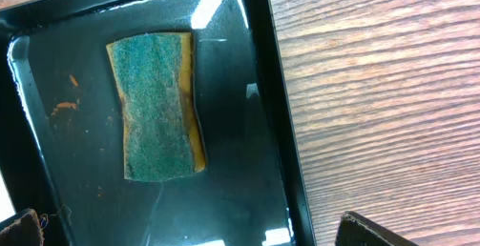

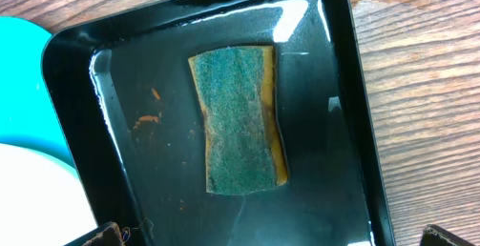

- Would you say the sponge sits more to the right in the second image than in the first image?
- yes
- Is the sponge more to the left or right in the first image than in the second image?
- left
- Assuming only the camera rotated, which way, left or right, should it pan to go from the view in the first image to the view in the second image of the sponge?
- left
